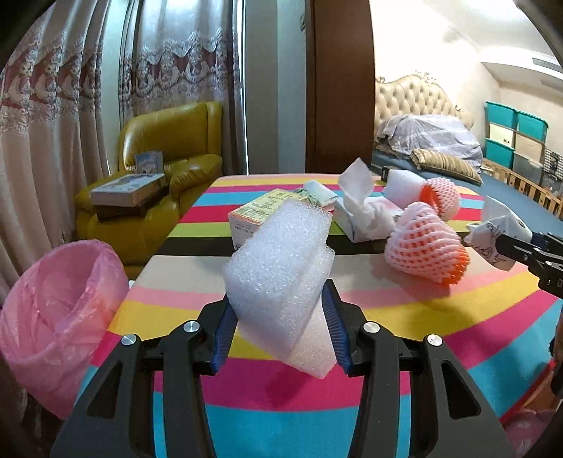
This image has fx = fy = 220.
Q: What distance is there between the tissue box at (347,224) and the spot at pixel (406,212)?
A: About 3.3 inches, straight-line.
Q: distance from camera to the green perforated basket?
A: I can't find the green perforated basket in this picture.
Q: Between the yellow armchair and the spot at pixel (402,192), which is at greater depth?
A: Probably the yellow armchair.
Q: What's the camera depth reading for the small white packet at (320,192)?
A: I'd say 14.2 inches.
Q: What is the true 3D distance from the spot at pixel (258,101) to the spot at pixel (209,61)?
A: roughly 23.9 inches
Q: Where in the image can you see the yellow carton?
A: (260,211)
